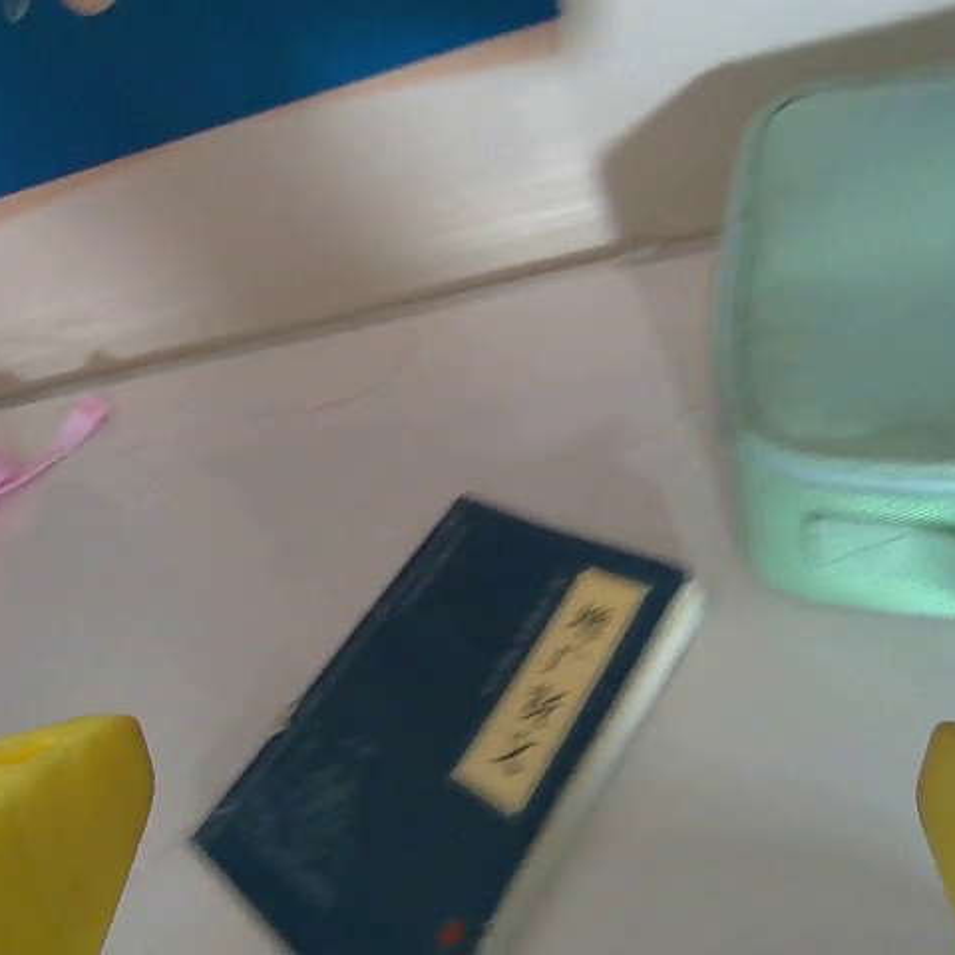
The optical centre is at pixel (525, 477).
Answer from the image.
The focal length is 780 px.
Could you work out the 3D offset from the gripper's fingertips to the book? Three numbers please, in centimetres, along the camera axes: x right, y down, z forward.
[-4.6, 9.0, 18.3]

